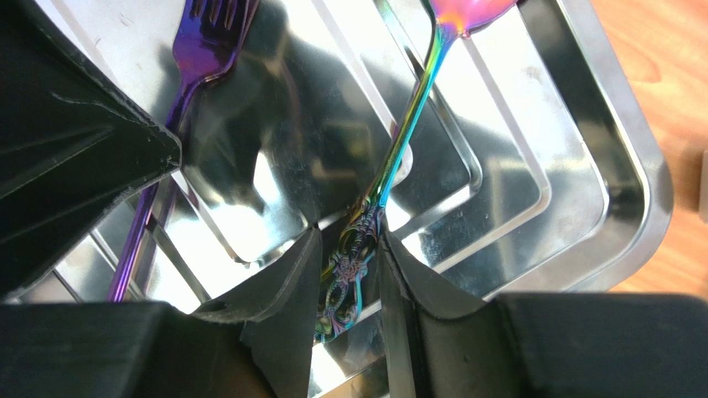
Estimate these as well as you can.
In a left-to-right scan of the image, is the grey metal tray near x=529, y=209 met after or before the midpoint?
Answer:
after
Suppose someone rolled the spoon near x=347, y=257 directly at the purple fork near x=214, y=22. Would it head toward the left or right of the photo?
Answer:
left
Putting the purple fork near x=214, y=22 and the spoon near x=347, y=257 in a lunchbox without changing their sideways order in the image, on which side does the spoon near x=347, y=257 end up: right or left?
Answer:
right
